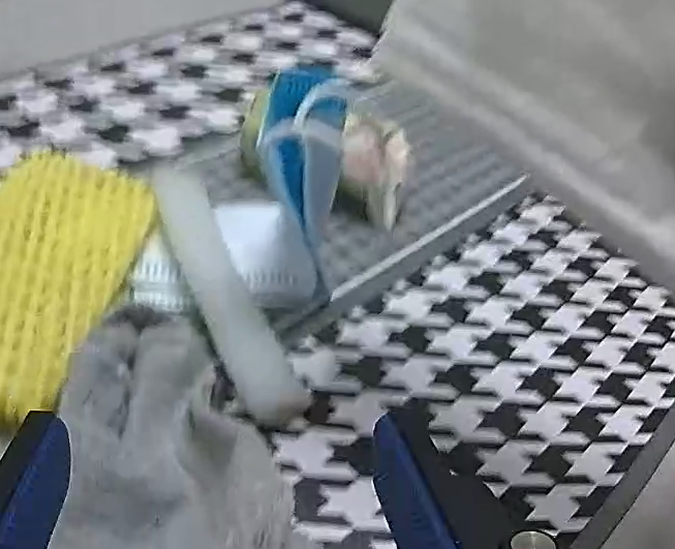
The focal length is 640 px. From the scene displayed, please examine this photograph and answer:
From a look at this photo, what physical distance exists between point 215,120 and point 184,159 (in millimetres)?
39

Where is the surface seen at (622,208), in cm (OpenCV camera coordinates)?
(6.5, -1.4, 13.3)

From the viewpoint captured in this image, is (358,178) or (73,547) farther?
(358,178)

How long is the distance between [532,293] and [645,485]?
0.312ft

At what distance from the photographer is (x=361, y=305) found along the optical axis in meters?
0.243

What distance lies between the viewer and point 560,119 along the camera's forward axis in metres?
0.132

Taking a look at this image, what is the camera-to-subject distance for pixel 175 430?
177mm

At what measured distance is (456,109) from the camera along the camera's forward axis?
0.137 m

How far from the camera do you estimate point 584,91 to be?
129 millimetres

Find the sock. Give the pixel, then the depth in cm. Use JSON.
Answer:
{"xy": [174, 530], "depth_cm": 15.5}

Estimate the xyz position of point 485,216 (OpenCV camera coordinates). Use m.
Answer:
(0.070, -0.027, 0.295)

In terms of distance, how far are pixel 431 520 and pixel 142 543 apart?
10.1 centimetres

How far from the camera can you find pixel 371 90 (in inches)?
14.43

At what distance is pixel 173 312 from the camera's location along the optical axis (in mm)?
219

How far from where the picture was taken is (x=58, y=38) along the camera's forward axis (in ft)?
1.228

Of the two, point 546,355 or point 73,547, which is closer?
point 73,547

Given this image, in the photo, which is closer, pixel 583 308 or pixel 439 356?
pixel 439 356

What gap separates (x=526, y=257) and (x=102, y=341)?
0.604 ft
